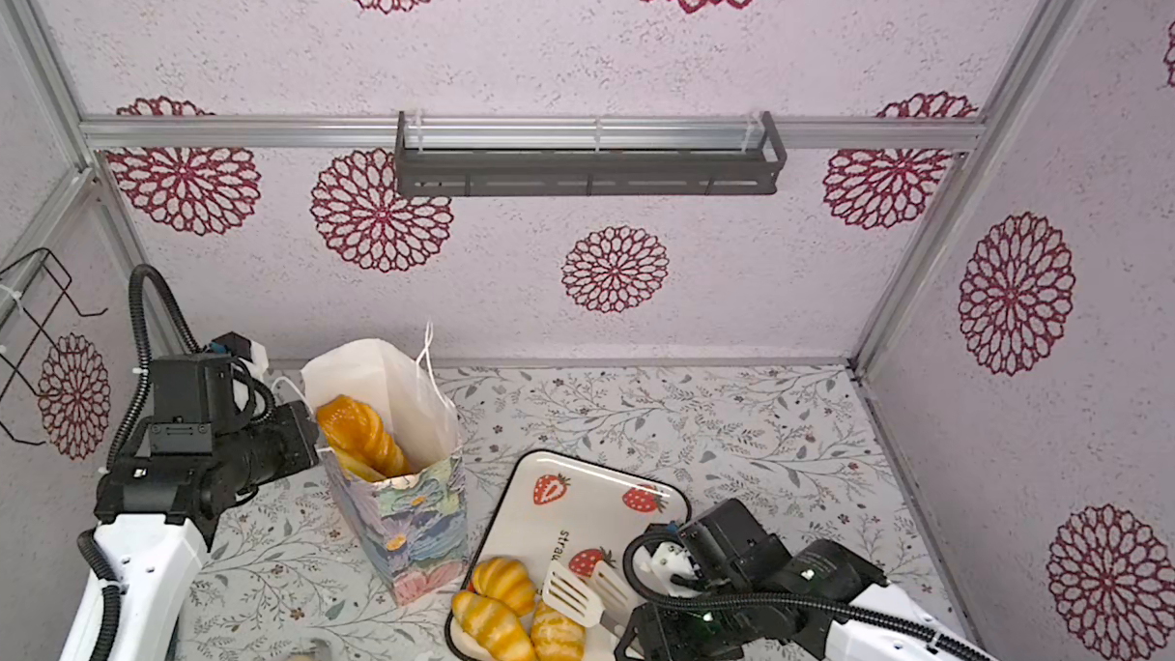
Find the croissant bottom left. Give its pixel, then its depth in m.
(496, 629), 0.888 m
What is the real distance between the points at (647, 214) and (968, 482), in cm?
60.5
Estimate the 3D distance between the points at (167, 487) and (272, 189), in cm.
64.3
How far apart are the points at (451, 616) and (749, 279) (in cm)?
71.6
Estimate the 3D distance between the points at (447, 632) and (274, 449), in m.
0.370
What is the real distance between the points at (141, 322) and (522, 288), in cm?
70.6
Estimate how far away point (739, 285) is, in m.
1.176
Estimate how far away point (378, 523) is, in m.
0.808
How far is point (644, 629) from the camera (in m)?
0.705
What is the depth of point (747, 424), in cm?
116.5
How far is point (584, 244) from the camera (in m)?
1.116
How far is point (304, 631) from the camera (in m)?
0.938
